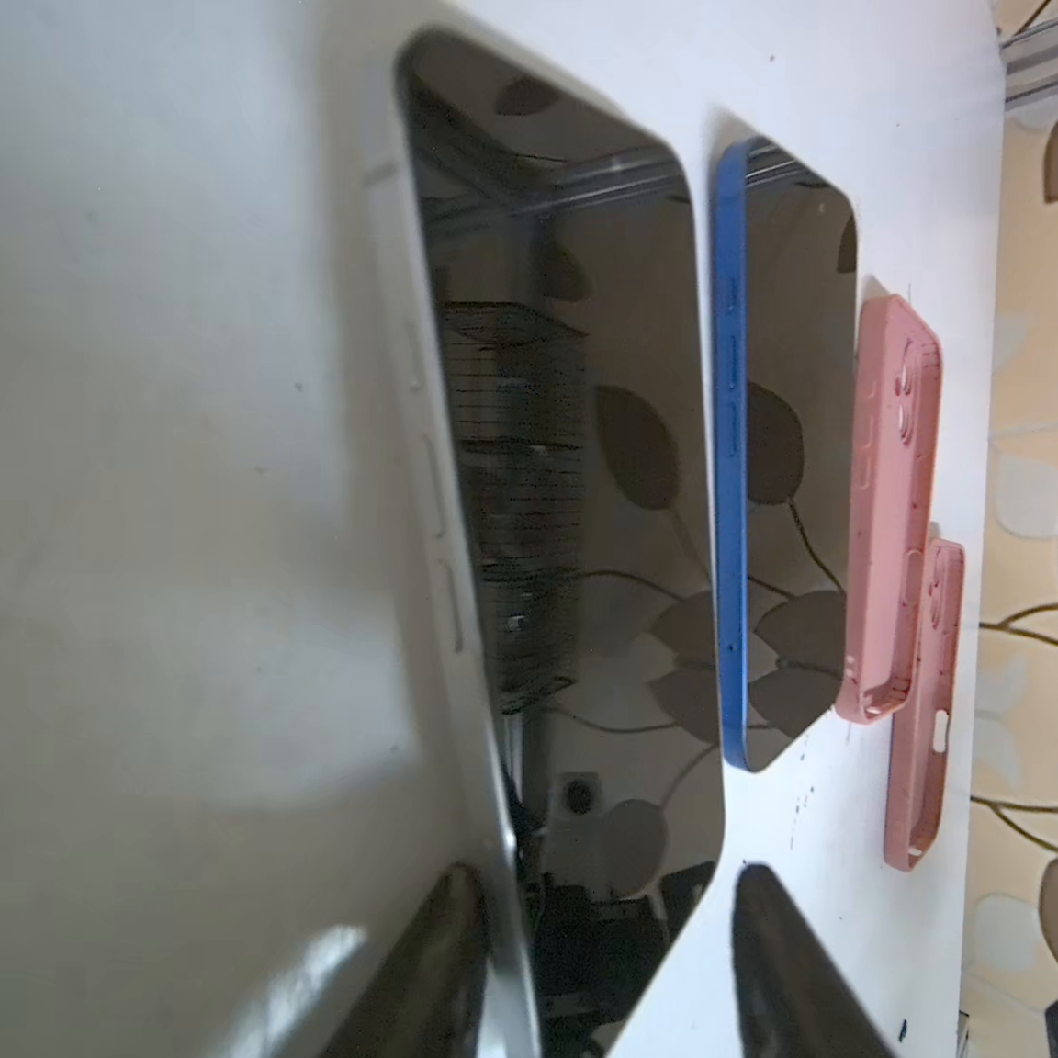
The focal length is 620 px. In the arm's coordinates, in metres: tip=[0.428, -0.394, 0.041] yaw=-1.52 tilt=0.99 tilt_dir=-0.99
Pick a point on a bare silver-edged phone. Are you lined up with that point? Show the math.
Bare silver-edged phone: at (560, 456)
Going straight down, the gripper lands at: (545, 880)
Offset right in the picture ~ -0.001 m
Offset up in the picture ~ 0.064 m
Picture right, in the arm's axes = (cos(yaw), sin(yaw)) = (cos(-1.52), sin(-1.52)) = (0.051, -0.999)
Picture up, in the arm's axes = (-sin(yaw), cos(yaw)) = (0.999, 0.051)
Move = offset right * picture right + offset up * picture up = -0.001 * (0.051, -0.999) + 0.064 * (0.999, 0.051) = (0.064, 0.004) m
Goal = tip + move = (0.428, -0.394) + (0.064, 0.004) = (0.492, -0.390) m
Distance to move = sqrt(0.064**2 + 0.004**2) = 0.064 m
Lined up (within 0.02 m)? 0.064 >= 0.02, so no
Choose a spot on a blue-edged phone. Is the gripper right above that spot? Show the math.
Blue-edged phone: at (790, 447)
Going straight down, the gripper lands at: (545, 880)
Offset right in the picture ~ 0.086 m
Offset up in the picture ~ 0.074 m
Picture right, in the arm's axes = (cos(yaw), sin(yaw)) = (cos(-1.52), sin(-1.52)) = (0.051, -0.999)
Picture up, in the arm's axes = (-sin(yaw), cos(yaw)) = (0.999, 0.051)
Move = offset right * picture right + offset up * picture up = 0.086 * (0.051, -0.999) + 0.074 * (0.999, 0.051) = (0.078, -0.082) m
Goal = tip + move = (0.428, -0.394) + (0.078, -0.082) = (0.506, -0.476) m
Distance to move = sqrt(0.078**2 + (-0.082)**2) = 0.113 m
Lined up (within 0.02 m)? 0.113 >= 0.02, so no
